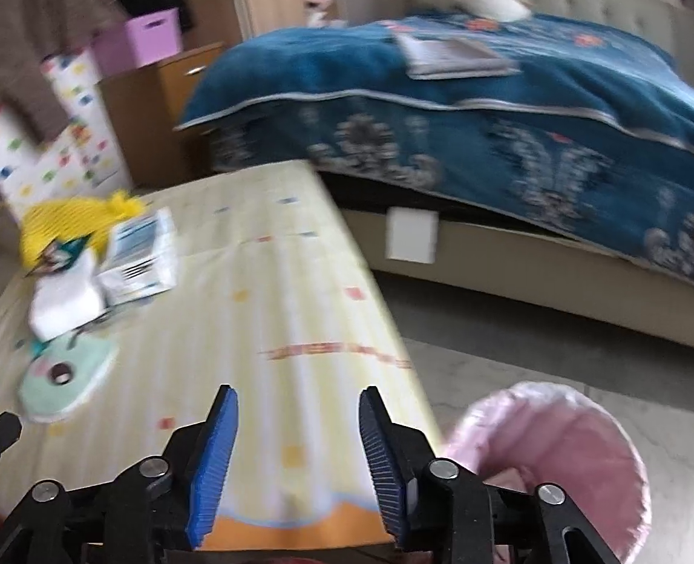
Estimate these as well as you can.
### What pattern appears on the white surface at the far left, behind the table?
Multicoloured dots

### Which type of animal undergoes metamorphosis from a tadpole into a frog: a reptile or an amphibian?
An amphibian

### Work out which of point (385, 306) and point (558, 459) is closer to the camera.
point (558, 459)

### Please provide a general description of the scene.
The photo shows a bedroom in which a covered table stands near a bed with patterned bedding. Several small items are gathered at the left of the table, and a lined bin rests on the grey floor to the right. The two dark jaws of a gripper reach into the view from the bottom.

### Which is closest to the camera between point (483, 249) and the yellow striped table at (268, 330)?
yellow striped table at (268, 330)

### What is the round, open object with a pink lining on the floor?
A waste bin

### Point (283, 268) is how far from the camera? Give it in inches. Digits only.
12.8

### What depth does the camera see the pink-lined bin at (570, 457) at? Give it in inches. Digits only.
14.8

